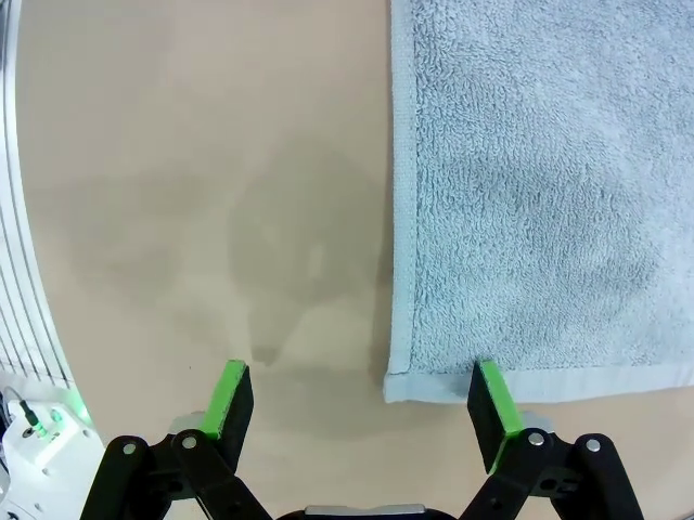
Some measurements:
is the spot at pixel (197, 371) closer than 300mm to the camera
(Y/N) Y
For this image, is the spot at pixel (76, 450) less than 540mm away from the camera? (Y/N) Y
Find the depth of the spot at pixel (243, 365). Around 123mm
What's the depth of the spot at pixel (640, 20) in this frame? Around 92mm
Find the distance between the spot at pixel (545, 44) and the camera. Around 102mm
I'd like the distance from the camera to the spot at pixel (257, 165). Around 125mm
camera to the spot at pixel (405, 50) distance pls Around 108mm
